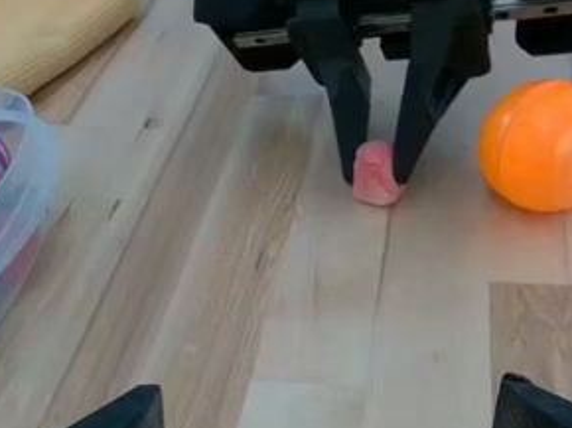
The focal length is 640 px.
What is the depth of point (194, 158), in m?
0.358
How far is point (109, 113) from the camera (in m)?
0.405
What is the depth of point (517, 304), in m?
0.257
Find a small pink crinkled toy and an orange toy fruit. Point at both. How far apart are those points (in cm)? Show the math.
Small pink crinkled toy: pixel (379, 190), depth ≈ 29.9 cm
Orange toy fruit: pixel (549, 127), depth ≈ 26.0 cm
Gap in the image plane ≈ 6.5 cm
Depth gap = 29.9 - 26.0 = 3.9 cm
Distance = √(gap in the image plane² + depth gap²) = √(6.5² + 3.9²) = 7.6 cm
